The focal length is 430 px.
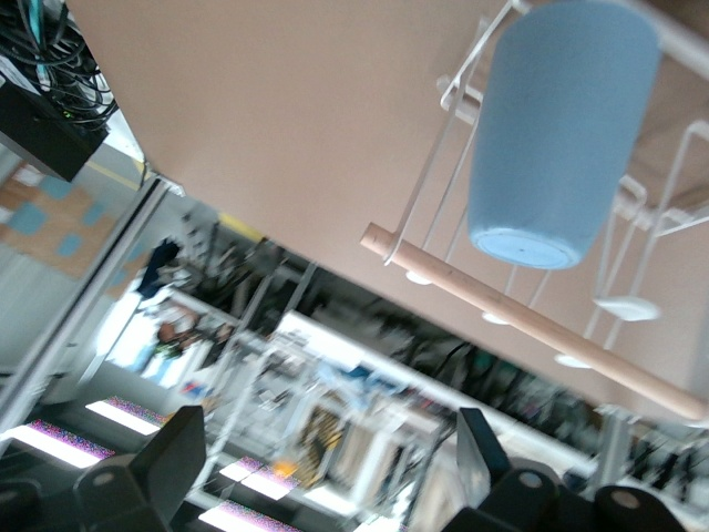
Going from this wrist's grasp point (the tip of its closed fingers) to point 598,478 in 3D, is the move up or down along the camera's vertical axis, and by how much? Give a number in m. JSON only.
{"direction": "down", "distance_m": 0.464}

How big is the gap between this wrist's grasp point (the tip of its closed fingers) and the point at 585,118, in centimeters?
16.4

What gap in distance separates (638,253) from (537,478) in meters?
0.41

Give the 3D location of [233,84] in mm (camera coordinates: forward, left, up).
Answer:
(472, 138, 206)

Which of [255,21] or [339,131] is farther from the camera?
[339,131]

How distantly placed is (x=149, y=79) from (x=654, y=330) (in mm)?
735

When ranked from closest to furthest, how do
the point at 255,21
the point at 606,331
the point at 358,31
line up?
the point at 358,31 → the point at 255,21 → the point at 606,331

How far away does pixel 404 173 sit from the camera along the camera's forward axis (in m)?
0.48

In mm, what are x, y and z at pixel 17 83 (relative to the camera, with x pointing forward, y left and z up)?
(617, 493, 271)

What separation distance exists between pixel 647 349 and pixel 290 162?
58.2cm

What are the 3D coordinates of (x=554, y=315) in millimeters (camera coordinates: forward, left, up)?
(659, -303, -69)

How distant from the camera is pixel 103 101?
26.12 inches

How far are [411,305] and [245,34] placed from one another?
0.65m

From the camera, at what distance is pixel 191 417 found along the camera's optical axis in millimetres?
140

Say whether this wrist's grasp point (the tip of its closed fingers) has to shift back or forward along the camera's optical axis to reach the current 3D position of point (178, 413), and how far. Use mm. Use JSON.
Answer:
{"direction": "back", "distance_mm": 24}

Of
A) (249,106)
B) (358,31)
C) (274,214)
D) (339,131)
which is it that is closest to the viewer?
(358,31)

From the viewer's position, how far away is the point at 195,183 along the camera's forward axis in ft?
2.67

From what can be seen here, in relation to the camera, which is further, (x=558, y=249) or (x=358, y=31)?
(x=358, y=31)

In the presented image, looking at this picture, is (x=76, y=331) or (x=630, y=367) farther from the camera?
(x=76, y=331)

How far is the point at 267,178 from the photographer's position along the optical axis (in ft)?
2.16

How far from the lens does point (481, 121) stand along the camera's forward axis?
0.711ft

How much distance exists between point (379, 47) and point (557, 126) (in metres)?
0.21

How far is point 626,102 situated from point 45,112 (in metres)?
0.80

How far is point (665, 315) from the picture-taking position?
0.52 meters

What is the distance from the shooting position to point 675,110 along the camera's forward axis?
0.28 meters

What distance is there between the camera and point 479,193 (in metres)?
0.20

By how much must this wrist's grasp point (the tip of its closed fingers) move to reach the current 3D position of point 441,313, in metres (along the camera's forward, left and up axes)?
(0.726, -0.183, -0.025)
